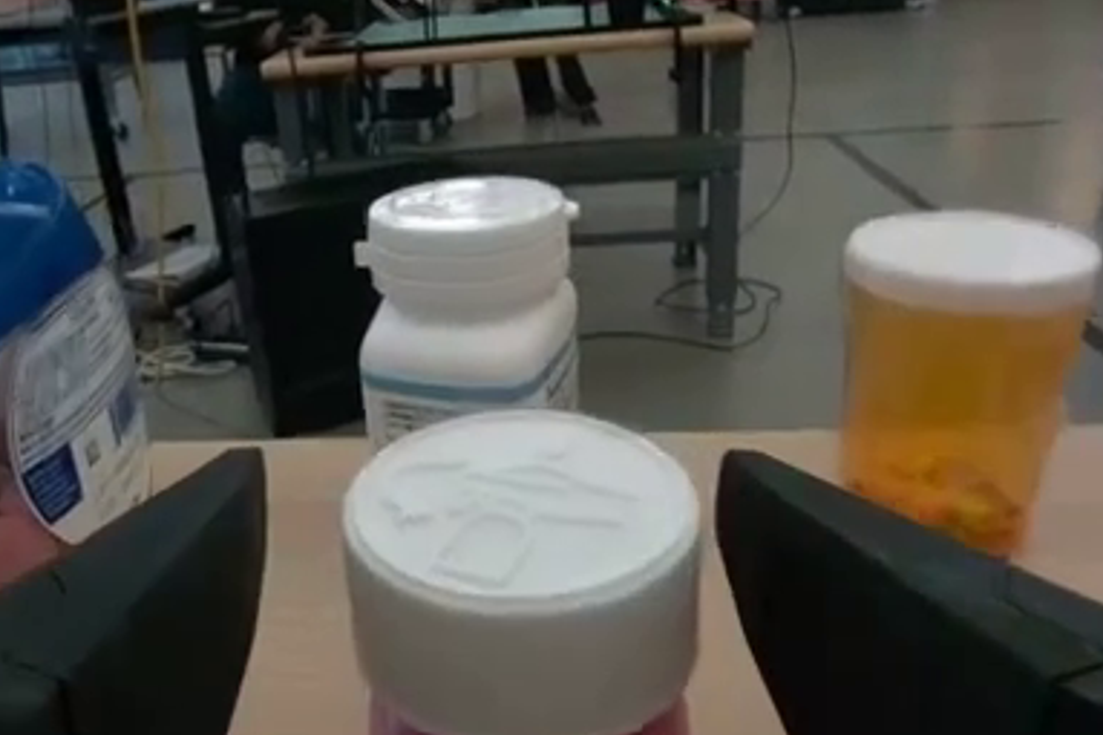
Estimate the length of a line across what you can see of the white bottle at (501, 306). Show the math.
Physical size ≈ 4.1 cm
Edge pixels: (375, 313), (577, 303)
Size in pixels = √((577 - 375)² + (313 - 303)²) = 202 px
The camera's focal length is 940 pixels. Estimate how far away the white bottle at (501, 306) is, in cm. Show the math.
Distance from the camera = focal length × physical size / size in pixels = 940 × 4.1 / 202 = 19.1 cm
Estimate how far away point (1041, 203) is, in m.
3.301
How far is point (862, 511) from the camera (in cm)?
8.7
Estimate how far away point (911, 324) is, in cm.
18.2
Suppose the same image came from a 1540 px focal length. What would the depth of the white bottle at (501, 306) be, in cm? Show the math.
Distance from the camera = focal length × physical size / size in pixels = 1540 × 4.1 / 202 = 31.3 cm
